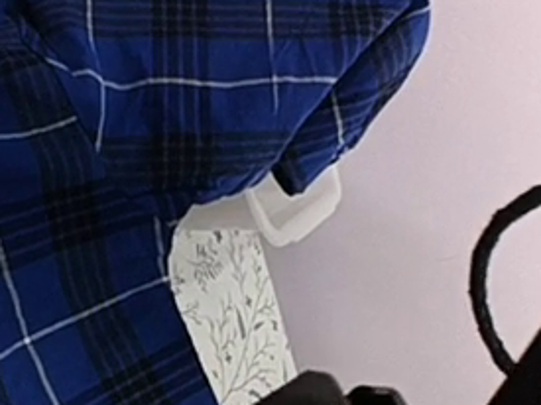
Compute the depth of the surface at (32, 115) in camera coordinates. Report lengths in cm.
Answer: Around 38.9 centimetres
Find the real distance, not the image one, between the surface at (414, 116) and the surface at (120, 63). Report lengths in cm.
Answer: Around 41.5 centimetres
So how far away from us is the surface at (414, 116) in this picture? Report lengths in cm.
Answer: Around 75.2 centimetres
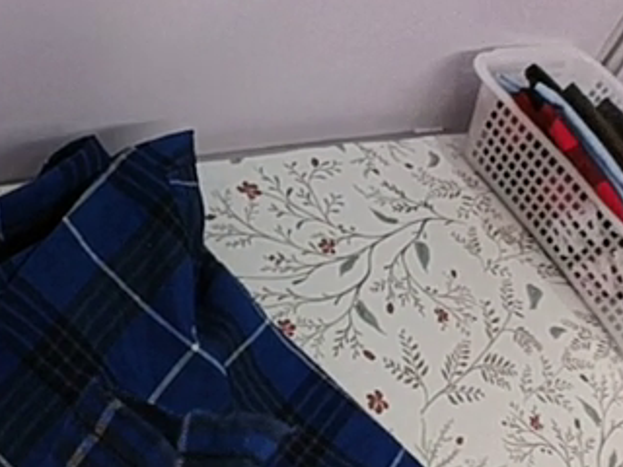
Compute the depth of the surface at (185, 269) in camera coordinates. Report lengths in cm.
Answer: Around 38.6 centimetres
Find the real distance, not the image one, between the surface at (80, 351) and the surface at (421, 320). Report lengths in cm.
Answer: Around 27.2 centimetres
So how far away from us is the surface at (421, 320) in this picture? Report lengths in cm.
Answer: Around 50.6 centimetres
